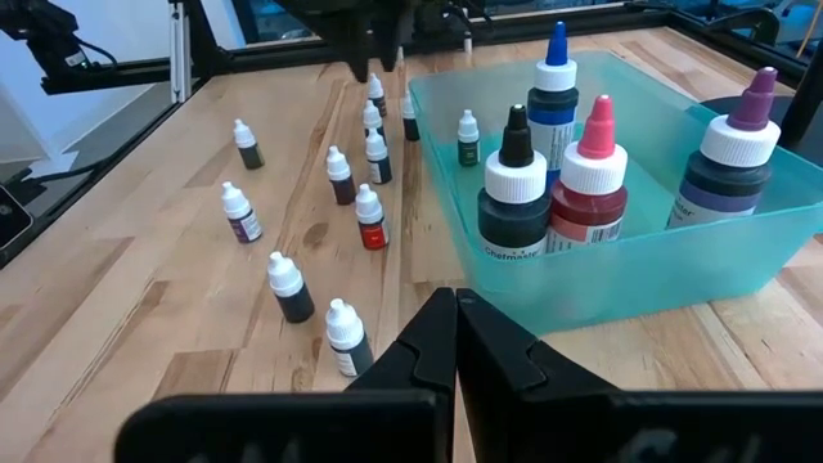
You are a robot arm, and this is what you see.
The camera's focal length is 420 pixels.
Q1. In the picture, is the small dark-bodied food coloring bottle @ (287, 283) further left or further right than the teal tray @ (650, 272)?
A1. left

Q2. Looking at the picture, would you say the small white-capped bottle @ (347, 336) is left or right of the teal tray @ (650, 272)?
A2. left

